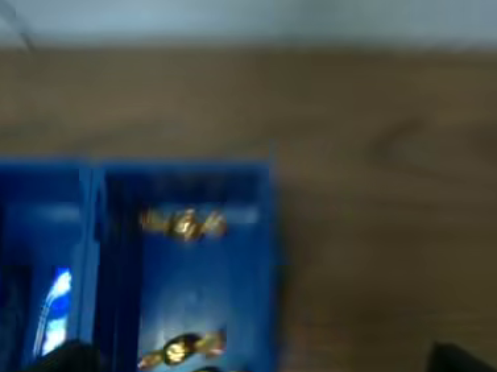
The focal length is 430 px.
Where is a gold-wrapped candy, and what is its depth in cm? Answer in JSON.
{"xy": [191, 344], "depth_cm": 29.3}
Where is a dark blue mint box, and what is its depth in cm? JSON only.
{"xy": [3, 252], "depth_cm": 29.9}
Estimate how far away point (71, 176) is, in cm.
25.0
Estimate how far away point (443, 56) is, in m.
0.349
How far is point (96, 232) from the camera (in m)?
0.230
